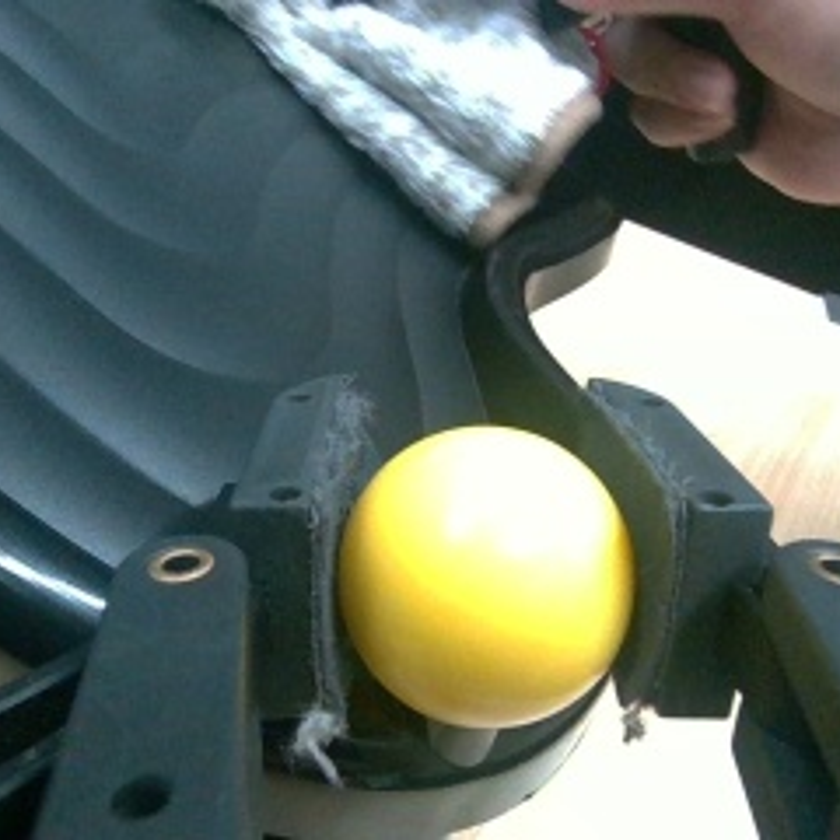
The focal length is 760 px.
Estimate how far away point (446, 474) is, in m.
0.08
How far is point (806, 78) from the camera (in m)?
0.20
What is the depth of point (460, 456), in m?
0.08
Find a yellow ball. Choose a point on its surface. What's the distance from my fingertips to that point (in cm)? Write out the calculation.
Where the fingertips would meet: pixel (460, 471), depth ≈ 11.4 cm
Yellow ball: pixel (484, 575), depth ≈ 7.1 cm
Forward = object depth - fingertip depth = 7.1 - 11.4 = -4.3 cm
Right of the fingertips ≈ -0.1 cm
Down from the fingertips ≈ 0.7 cm
Distance = sqrt(forward^2 + right^2 + down^2) = sqrt((-4.3)^2 + (-0.1)^2 + 0.7^2) = 4.4 cm
